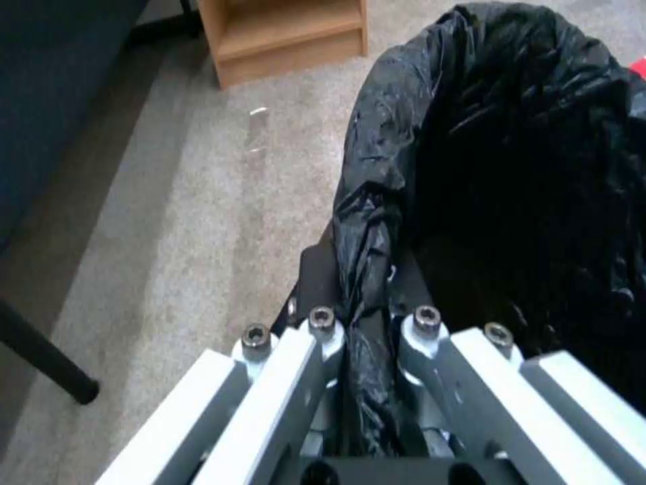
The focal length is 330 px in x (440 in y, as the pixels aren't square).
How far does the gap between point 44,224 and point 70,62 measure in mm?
348

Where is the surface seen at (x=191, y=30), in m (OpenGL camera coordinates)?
(-0.453, 0.550, -1.119)

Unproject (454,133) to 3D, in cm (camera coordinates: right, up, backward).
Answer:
(6.6, 4.2, -16.6)

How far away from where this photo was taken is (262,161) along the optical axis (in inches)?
27.20

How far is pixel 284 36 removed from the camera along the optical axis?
33.44 inches

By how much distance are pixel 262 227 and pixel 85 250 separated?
34.7 centimetres

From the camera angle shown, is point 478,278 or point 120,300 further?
point 120,300

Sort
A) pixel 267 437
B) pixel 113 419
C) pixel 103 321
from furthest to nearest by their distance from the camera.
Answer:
pixel 103 321
pixel 113 419
pixel 267 437

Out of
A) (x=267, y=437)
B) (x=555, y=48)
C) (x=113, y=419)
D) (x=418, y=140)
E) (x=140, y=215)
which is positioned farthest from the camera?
(x=140, y=215)

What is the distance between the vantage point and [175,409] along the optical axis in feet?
0.230

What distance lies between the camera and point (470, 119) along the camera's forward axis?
0.165 metres

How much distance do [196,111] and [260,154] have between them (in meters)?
0.261

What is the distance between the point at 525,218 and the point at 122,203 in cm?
72.8

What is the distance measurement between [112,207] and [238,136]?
0.286 metres

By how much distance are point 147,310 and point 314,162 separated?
14.20 inches

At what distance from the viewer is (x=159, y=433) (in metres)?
0.065

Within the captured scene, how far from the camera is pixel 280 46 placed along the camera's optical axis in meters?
0.853

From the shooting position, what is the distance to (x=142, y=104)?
2.992 feet

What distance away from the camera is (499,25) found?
144mm

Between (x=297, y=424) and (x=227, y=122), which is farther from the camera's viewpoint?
(x=227, y=122)

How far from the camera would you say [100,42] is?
1.781 feet

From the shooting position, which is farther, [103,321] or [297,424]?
[103,321]

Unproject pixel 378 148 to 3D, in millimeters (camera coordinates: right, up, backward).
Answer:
(20, 26, -118)
